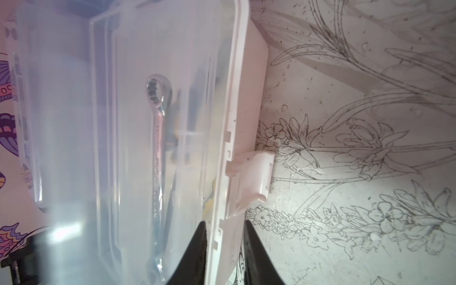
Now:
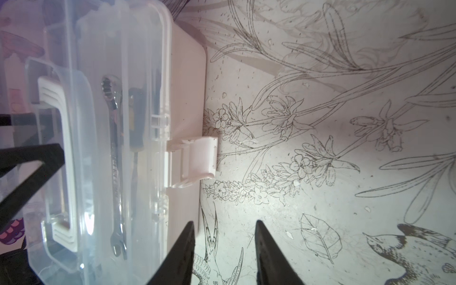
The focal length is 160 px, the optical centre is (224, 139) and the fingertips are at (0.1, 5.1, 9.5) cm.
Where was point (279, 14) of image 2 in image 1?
[388, 8]
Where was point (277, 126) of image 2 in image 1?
[357, 159]
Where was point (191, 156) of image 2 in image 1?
[245, 176]
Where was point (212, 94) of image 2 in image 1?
[267, 104]
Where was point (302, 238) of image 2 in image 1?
out of view
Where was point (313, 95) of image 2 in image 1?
[426, 128]
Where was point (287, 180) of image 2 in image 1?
[361, 230]
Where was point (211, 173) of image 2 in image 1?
[262, 195]
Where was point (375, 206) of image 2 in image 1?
out of view
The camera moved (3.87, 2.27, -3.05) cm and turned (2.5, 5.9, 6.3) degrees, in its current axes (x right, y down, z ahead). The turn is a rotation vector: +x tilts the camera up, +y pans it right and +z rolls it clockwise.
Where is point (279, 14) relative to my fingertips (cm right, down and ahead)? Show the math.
Same point in image 1: (388, 8)
Lens distortion: small
Corrected for the turn = (388, 8) rotated by (-2.5, -5.9, -6.3) degrees = (340, 16)
Parallax in x = 340 - 279 = 61 px
Pixels from centre = 340 - 224 = 116 px
Depth = (focal length * move right - pixels from centre * move ahead) / parallax = (160 * 3.87 - 116 * (-3.05)) / 61 = (619.2 - (-353.8)) / 61 = 973 / 61 = 16.0 cm
Right of the camera ≈ 5.6 cm
Down from the camera ≈ -11.7 cm
From the fingertips = (right, down, depth) - fingertips = (5.6, -11.7, 16.0) - (0.1, 5.1, 9.5) = (5.5, -16.8, 6.5) cm
Would the fingertips close on that exact spot? no
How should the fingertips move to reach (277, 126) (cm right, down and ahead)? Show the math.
Same point in image 1: (357, 159)
Lens distortion: small
Corrected for the turn = (357, 159) rotated by (-2.5, -5.9, -6.3) degrees = (333, 151)
Parallax in x = 333 - 277 = 56 px
Pixels from centre = 333 - 224 = 109 px
Depth = (focal length * move right - pixels from centre * move ahead) / parallax = (160 * 3.87 - 109 * (-3.05)) / 56 = (619.2 - (-332.45)) / 56 = 951.65 / 56 = 17.0 cm
Right of the camera = (x - centre x) * depth / focal length = (277 - 224) * 17.0 / 160 = 5.6 cm
Down from the camera = (y - centre y) * depth / focal length = (126 - 139) * 17.0 / 160 = -1.4 cm
From the fingertips = (right, down, depth) - fingertips = (5.6, -1.4, 17.0) - (0.1, 5.1, 9.5) = (5.5, -6.5, 7.5) cm
Would the fingertips close on that exact spot? no
